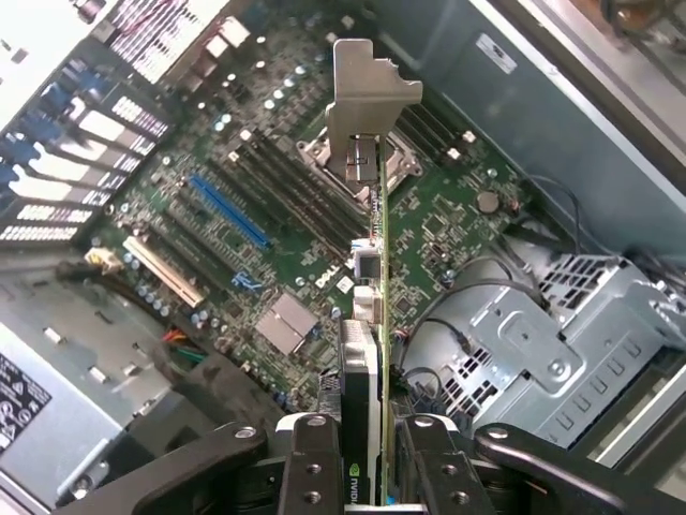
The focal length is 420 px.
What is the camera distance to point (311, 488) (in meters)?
0.076

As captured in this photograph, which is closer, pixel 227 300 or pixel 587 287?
pixel 587 287

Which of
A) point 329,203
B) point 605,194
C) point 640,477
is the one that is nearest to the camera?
point 640,477

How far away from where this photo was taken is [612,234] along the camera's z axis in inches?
13.92

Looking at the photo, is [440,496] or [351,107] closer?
[440,496]

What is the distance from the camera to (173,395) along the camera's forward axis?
0.277 meters

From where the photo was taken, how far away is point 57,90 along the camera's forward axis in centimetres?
26.0

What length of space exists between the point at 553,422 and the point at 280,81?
366mm

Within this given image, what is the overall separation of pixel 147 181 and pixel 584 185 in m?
0.372

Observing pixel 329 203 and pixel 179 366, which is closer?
pixel 179 366

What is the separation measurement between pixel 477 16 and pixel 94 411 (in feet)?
1.101

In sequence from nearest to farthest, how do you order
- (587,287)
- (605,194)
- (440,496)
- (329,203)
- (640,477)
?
(440,496), (640,477), (605,194), (587,287), (329,203)

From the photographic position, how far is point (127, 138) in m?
0.335

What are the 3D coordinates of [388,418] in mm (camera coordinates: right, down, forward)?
(14, 46, 125)

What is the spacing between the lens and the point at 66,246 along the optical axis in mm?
378

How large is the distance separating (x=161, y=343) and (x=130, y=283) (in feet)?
0.280

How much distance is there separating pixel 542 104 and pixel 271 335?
282mm

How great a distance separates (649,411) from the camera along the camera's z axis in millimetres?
252

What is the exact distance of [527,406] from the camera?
1.051 feet

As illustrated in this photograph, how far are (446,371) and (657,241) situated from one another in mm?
206

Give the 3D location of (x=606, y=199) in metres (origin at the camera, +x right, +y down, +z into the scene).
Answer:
(0.199, -0.048, 0.314)

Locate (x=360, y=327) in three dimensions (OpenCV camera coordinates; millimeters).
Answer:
(7, 24, 154)

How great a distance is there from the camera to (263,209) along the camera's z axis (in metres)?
0.386
